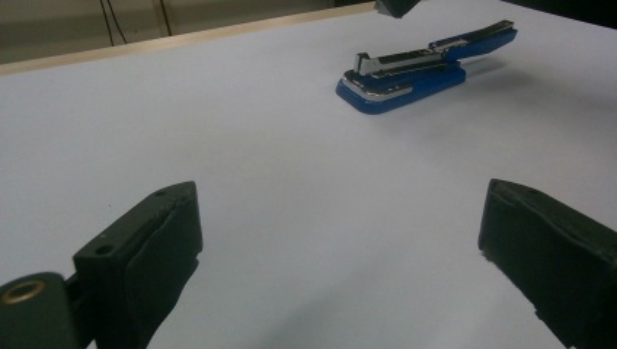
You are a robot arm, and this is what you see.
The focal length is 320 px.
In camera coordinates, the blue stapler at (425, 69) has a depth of 11.7 in.
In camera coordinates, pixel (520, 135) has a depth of 10.1 in.
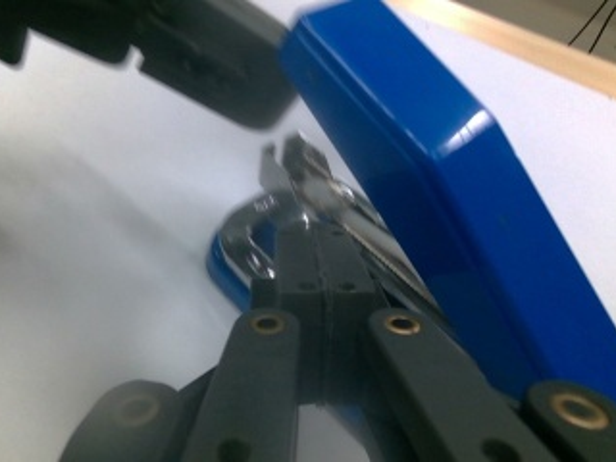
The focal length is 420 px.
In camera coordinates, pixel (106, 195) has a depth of 6.0 in.
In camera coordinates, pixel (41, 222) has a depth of 5.6 in.
